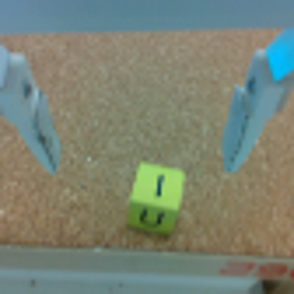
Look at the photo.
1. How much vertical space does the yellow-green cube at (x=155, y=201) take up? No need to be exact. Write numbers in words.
Four centimetres
